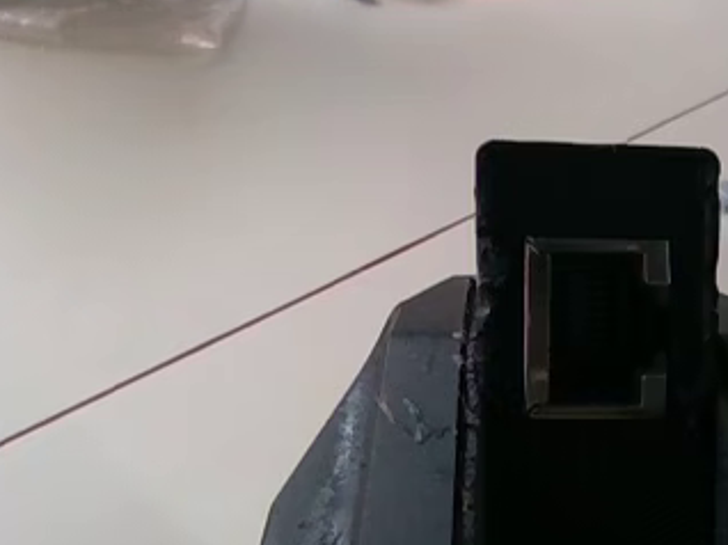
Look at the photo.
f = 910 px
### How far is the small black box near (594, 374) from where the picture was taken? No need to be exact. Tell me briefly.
7 cm or so.

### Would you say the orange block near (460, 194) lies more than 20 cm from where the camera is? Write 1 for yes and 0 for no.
I'd need a view that shows the orange block, and this one doesn't.

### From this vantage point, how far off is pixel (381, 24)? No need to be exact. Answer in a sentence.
It's 39 cm away.

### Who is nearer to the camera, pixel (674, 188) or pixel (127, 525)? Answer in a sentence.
That would be pixel (674, 188).

